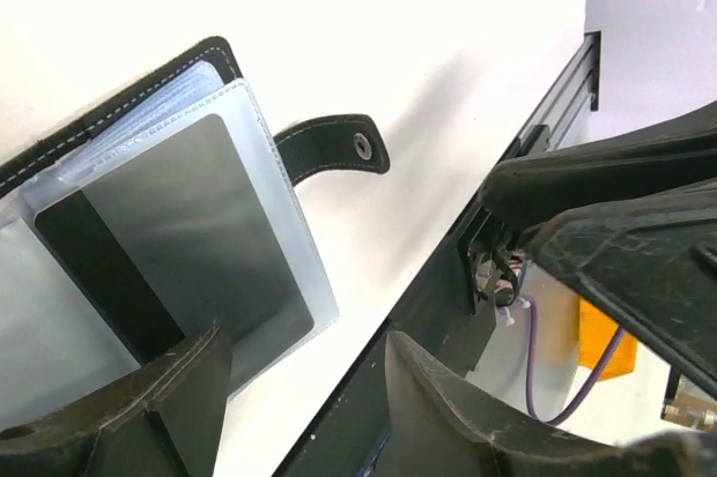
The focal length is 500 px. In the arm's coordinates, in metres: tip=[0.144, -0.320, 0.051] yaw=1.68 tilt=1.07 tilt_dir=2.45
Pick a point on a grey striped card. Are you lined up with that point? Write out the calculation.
Grey striped card: at (183, 241)
Going straight down, the gripper lands at: (236, 320)
Error right in the picture ≈ -0.019 m
Error up in the picture ≈ 0.028 m
Picture right, in the arm's axes = (cos(yaw), sin(yaw)) = (cos(1.68), sin(1.68)) = (-0.109, 0.994)
Picture up, in the arm's axes = (-sin(yaw), cos(yaw)) = (-0.994, -0.109)
Move = error right * picture right + error up * picture up = -0.019 * (-0.109, 0.994) + 0.028 * (-0.994, -0.109) = (-0.026, -0.022) m
New position = tip + move = (0.144, -0.320) + (-0.026, -0.022) = (0.118, -0.342) m
Distance to move = sqrt((-0.026)^2 + (-0.022)^2) = 0.034 m
Lined up (within 0.02 m)? 0.034 >= 0.02, so no
